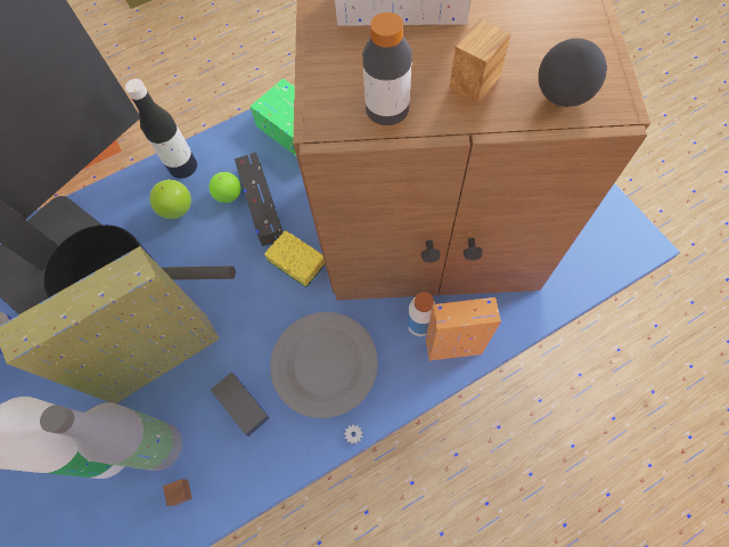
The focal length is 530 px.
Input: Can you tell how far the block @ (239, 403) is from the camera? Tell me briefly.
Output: Depth: 0.871 m.
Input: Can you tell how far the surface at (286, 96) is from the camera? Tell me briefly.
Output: Depth: 1.081 m.
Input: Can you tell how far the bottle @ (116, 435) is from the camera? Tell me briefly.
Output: Depth: 0.681 m.
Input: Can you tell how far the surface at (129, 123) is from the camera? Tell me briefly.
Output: Depth: 1.011 m.
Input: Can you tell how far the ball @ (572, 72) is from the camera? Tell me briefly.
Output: Depth: 0.519 m.
